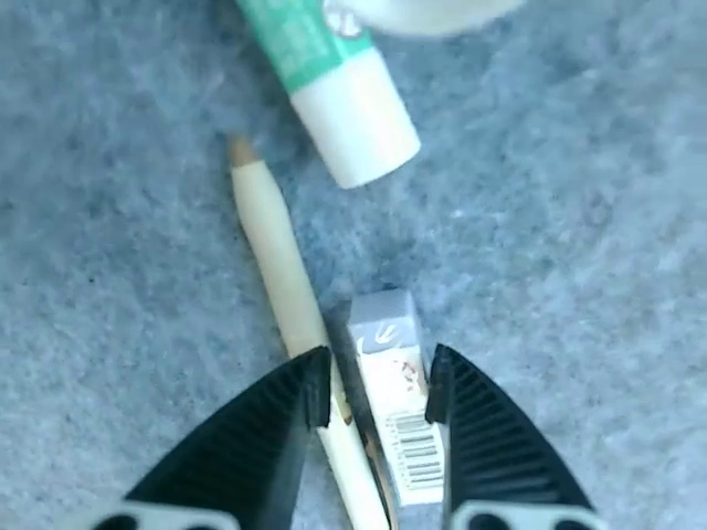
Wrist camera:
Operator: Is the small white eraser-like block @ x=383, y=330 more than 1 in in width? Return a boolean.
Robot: False
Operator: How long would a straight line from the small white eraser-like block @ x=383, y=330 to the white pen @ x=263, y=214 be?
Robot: 1.5 in
